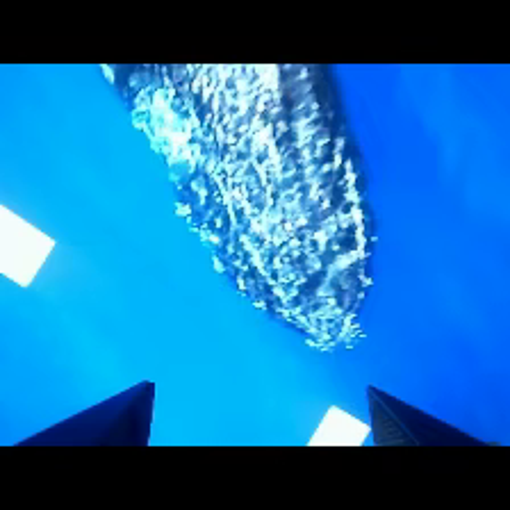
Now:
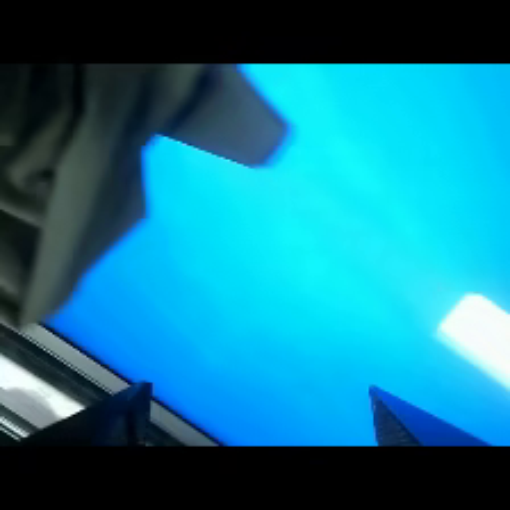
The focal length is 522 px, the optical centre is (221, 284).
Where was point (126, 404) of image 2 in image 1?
on the gripper
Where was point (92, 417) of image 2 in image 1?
on the gripper
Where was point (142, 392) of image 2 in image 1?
on the gripper
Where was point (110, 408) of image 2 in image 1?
on the gripper
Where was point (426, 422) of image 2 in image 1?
on the gripper
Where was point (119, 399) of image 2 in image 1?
on the gripper
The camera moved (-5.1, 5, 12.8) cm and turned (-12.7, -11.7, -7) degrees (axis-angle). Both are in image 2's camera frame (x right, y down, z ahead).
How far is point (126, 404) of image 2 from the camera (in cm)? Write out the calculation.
Match in image 1: it moves with the camera, so can't triangulate
Estimated depth: about 14.2 cm
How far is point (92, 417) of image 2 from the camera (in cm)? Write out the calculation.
Match in image 1: it moves with the camera, so can't triangulate
Estimated depth: about 13.0 cm
